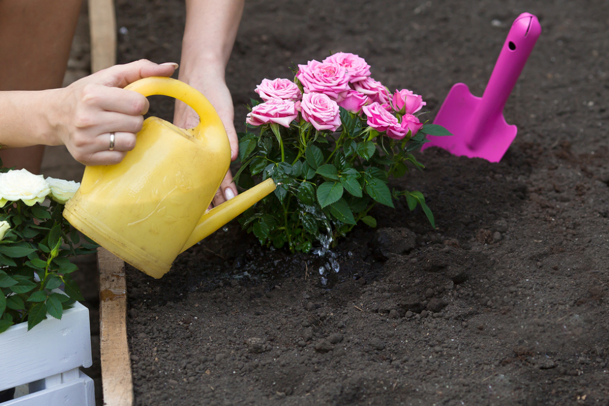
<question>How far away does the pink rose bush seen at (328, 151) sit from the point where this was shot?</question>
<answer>98.5 cm</answer>
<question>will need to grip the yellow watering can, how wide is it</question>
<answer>12.7 cm</answer>
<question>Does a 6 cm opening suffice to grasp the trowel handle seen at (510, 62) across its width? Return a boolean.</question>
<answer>true</answer>
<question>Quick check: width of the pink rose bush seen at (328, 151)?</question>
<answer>27.6 cm</answer>
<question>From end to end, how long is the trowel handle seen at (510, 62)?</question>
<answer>17.1 cm</answer>
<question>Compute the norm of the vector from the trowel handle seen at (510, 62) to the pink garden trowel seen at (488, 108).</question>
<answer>9.8 cm</answer>
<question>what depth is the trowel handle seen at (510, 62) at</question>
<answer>111.4 cm</answer>
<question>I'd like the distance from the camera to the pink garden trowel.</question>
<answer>119.0 cm</answer>
